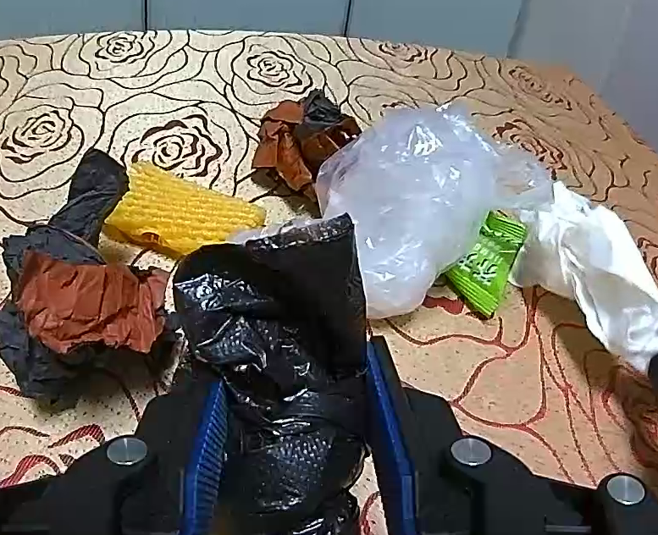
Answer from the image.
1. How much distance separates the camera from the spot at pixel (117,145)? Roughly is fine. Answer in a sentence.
The estimated depth of the spot at pixel (117,145) from the camera is 30 centimeters.
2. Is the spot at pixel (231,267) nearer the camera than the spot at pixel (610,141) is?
yes
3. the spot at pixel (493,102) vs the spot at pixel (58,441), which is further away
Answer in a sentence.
Comparing the spot at pixel (58,441) and the spot at pixel (493,102), the more distant object is the spot at pixel (493,102).
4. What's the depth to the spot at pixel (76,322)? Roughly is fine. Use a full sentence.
The distance from the camera to the spot at pixel (76,322) comes out to 14 centimeters.
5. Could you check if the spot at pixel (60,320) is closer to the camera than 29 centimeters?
yes
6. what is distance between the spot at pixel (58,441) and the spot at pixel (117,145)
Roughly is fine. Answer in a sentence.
The spot at pixel (58,441) and the spot at pixel (117,145) are 20 centimeters apart.
